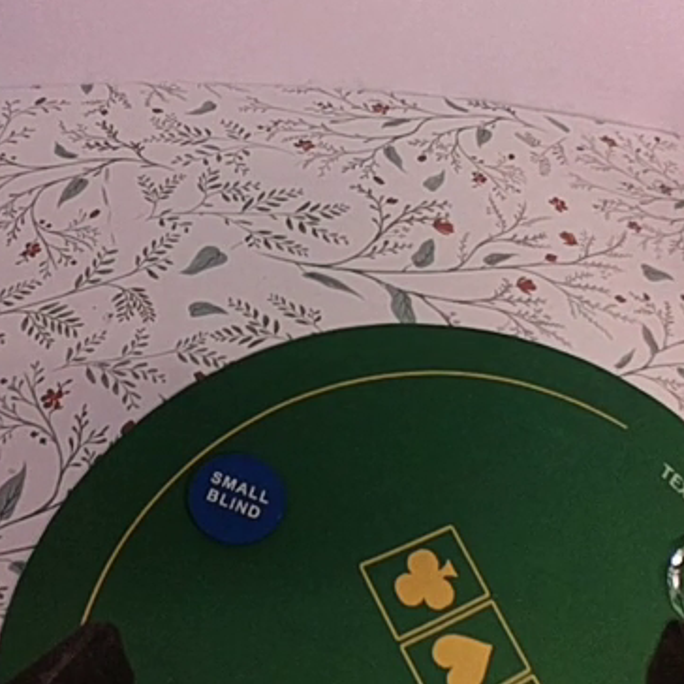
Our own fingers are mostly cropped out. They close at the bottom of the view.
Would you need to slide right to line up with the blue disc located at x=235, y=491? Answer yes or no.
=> No
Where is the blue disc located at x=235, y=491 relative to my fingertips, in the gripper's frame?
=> 0.077 m left, 0.113 m down, 0.184 m forward
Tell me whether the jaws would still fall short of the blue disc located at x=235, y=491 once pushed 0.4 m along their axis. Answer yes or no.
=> No
